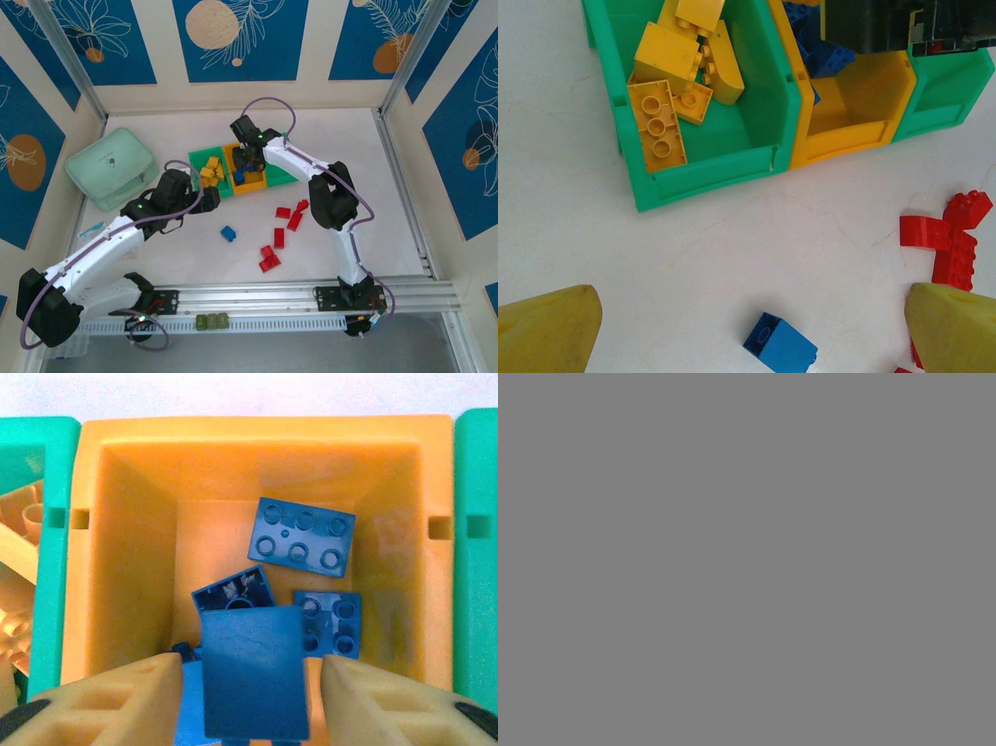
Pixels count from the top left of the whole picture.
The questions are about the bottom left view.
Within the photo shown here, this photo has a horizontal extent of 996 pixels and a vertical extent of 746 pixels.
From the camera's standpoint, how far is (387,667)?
11.2cm

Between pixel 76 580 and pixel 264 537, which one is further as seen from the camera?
pixel 264 537

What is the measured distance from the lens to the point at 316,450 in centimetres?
9.8

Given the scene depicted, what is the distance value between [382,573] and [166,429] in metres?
0.10

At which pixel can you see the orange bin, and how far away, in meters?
(117, 529), 0.111 meters

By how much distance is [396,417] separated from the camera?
9.1 cm

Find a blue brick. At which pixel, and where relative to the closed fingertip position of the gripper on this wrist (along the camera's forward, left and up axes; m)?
[252,672], offset (-0.007, 0.000, 0.001)

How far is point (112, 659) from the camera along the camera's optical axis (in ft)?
0.36

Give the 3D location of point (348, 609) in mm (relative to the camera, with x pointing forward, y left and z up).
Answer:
(142, -47, -23)

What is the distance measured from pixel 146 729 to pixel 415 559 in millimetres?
86

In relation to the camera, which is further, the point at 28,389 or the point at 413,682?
the point at 28,389

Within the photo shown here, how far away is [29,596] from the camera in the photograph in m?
0.15

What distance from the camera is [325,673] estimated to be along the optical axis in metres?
0.09

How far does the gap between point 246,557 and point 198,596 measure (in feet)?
0.16

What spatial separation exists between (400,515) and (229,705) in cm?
8.3

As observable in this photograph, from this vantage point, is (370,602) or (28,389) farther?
(28,389)

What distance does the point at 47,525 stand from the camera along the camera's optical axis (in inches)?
3.98

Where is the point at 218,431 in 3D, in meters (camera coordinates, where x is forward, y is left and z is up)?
(0.096, 0.009, 0.040)

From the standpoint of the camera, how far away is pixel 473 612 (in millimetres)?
84
